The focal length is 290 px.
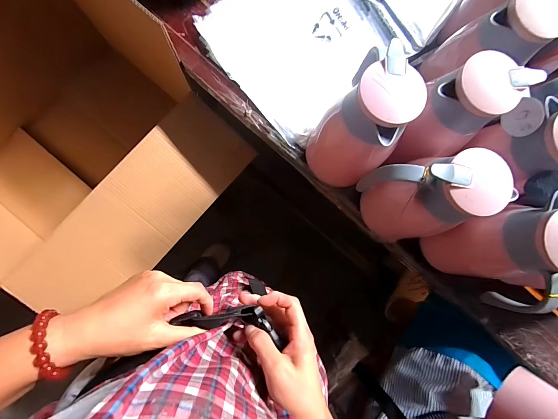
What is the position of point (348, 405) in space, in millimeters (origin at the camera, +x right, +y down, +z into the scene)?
(185, 523, 780)

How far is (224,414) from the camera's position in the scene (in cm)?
20.3

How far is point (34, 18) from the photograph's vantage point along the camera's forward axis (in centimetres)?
80.9

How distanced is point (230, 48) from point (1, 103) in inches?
29.77

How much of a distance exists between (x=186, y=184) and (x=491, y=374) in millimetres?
821

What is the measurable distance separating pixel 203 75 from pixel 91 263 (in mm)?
511

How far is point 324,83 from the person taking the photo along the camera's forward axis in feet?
2.056

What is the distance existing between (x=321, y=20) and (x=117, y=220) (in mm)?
652

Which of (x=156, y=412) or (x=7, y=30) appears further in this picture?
(x=7, y=30)

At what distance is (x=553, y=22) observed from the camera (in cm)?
41.1

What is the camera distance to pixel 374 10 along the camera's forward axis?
2.086 ft

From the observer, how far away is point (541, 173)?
1.428ft

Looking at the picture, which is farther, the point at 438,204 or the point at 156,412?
the point at 438,204

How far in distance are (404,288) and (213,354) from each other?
37.39 inches

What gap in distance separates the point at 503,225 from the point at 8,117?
4.256 feet

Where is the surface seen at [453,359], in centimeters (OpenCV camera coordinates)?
(38.9, 33.4, 65.0)

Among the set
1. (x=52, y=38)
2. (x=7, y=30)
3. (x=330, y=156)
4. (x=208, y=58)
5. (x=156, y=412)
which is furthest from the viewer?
(x=52, y=38)

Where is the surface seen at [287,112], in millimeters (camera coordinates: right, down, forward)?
(18, -208, 625)

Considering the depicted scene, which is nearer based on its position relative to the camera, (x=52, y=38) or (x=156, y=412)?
(x=156, y=412)

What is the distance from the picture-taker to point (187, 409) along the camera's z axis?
0.189 meters

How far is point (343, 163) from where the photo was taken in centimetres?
53.2

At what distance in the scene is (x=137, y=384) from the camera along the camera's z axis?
19.0 cm

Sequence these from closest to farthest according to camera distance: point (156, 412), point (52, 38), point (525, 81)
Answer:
1. point (156, 412)
2. point (525, 81)
3. point (52, 38)
